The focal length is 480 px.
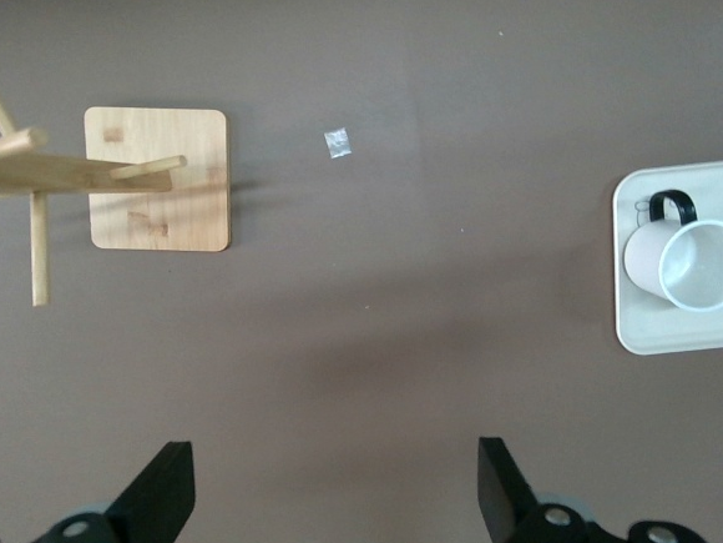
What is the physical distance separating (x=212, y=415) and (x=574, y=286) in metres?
0.470

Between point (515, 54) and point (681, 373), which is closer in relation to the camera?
point (515, 54)

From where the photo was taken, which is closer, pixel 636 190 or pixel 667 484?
pixel 636 190

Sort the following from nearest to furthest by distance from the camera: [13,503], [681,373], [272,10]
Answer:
[272,10] → [681,373] → [13,503]

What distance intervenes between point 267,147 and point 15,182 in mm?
282

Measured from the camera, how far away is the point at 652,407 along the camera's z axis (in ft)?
1.939

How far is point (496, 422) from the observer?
0.599 m

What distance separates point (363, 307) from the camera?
580 millimetres

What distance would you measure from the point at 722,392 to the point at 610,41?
0.443 m

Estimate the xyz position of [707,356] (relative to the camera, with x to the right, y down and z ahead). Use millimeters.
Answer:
(423, 104, 579)

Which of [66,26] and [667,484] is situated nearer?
[66,26]

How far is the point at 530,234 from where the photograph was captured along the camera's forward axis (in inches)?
22.08

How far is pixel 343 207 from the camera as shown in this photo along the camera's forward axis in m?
0.562

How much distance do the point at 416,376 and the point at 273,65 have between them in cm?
39.9

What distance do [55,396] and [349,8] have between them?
587mm

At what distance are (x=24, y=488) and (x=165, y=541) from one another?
26.17 inches

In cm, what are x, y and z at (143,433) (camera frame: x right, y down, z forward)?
(-27.6, 20.5, 61.4)

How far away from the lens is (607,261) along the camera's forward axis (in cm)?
56.4

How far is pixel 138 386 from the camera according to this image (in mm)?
605

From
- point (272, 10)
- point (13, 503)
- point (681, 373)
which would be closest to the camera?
point (272, 10)

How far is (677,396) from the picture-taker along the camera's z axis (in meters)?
0.588

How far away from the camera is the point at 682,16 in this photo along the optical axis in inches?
20.38

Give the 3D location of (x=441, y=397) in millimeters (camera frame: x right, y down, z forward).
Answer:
(99, 155, 596)
